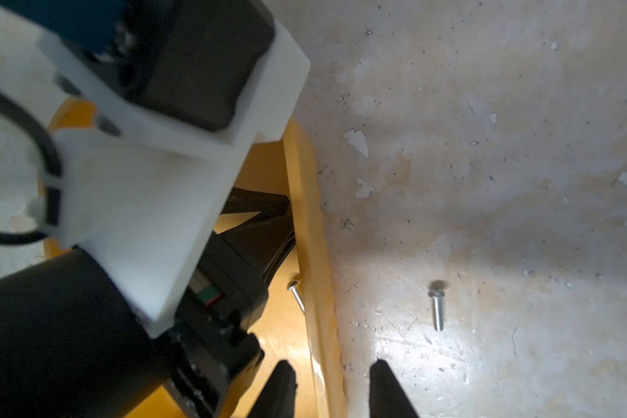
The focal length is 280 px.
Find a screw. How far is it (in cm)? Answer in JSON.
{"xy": [434, 292], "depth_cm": 16.2}
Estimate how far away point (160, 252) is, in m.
0.085
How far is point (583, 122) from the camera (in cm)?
14.3
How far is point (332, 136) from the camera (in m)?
0.179
